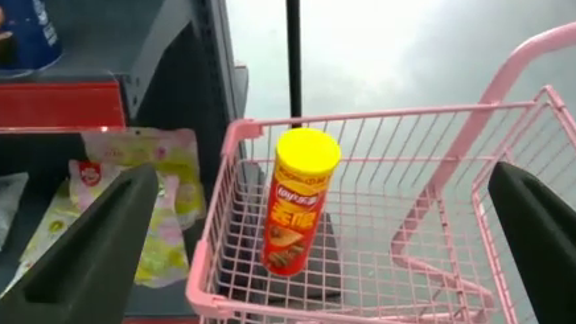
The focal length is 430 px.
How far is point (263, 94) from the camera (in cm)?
196.9
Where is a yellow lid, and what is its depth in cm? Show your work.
Position in the image: (308, 147)
Edge pixels: (276, 152), (340, 152)
Size in pixels = 340 - 276 = 64 px
Real size ≈ 6.9 cm
Depth = focal length × real size / size in pixels = 430 × 6.9 / 64 = 46.4 cm
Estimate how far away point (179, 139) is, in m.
0.659
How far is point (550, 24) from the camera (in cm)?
234.3
